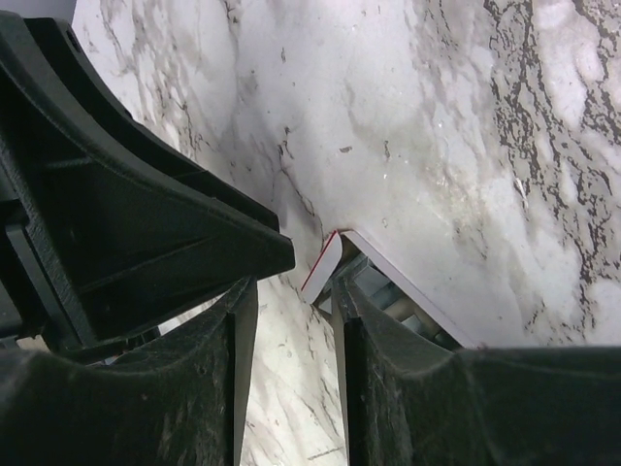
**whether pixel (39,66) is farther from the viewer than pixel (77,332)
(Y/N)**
N

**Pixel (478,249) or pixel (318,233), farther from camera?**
Pixel (318,233)

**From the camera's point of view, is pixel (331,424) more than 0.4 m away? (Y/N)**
N

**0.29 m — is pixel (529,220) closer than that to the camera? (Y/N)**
Y

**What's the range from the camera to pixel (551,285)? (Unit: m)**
0.115 m

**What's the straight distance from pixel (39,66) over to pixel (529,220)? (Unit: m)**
0.145 m

